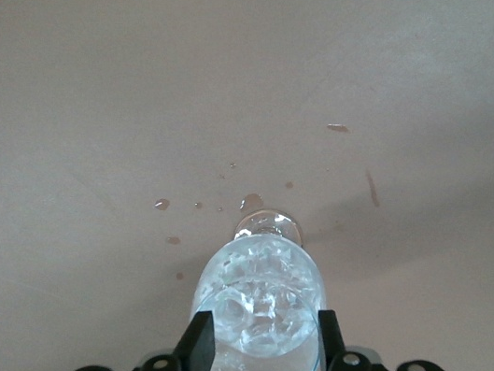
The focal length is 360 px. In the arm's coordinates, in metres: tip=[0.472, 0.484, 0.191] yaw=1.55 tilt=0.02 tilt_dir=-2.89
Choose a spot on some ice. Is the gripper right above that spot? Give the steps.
Ice: pixel (260, 312)
Going straight down, the gripper lands at: (266, 320)
Error right in the image ≈ -0.002 m
Error up in the image ≈ 0.005 m
Image right, in the arm's axes = (cos(yaw), sin(yaw)) = (cos(1.55), sin(1.55)) = (0.021, 1.000)
Image up, in the arm's axes = (-sin(yaw), cos(yaw)) = (-1.000, 0.021)
Move = error right · image right + error up · image up = -0.002 · (0.021, 1.000) + 0.005 · (-1.000, 0.021) = (-0.005, -0.002) m
Goal = tip + move = (0.472, 0.484) + (-0.005, -0.002) = (0.467, 0.482) m
Length of the move = √((-0.005)² + (-0.002)²) = 0.005 m
Lined up (within 0.02 m)? 0.005 < 0.02, so yes
